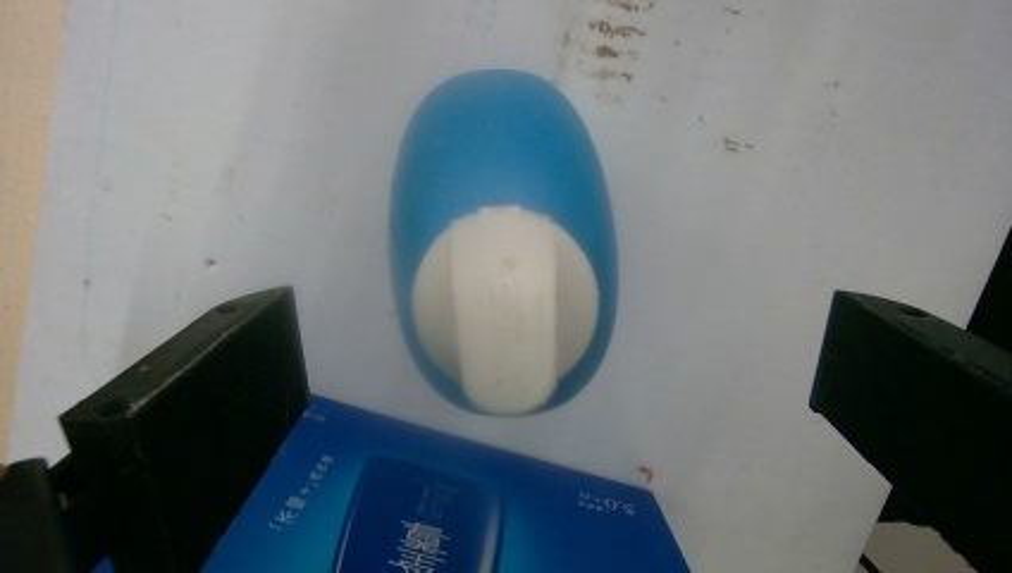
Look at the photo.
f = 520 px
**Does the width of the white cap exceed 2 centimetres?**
yes

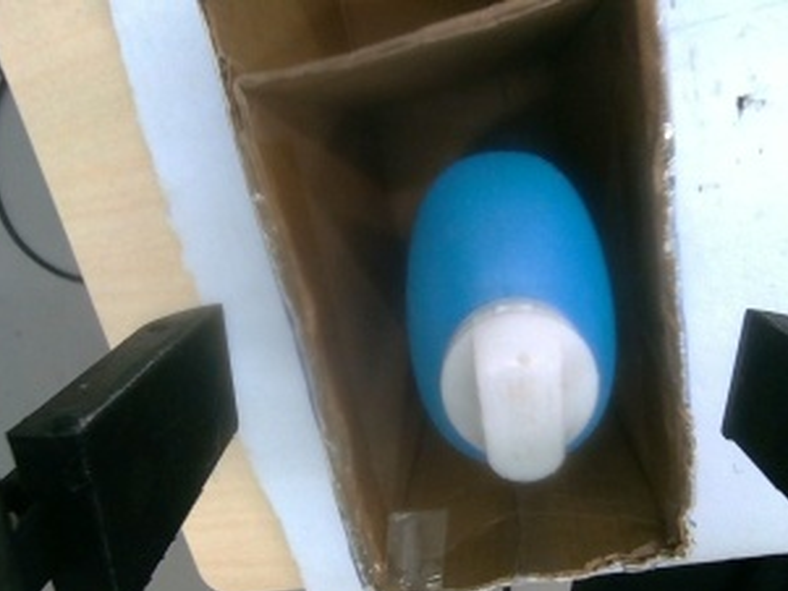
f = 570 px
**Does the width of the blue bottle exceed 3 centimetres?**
yes

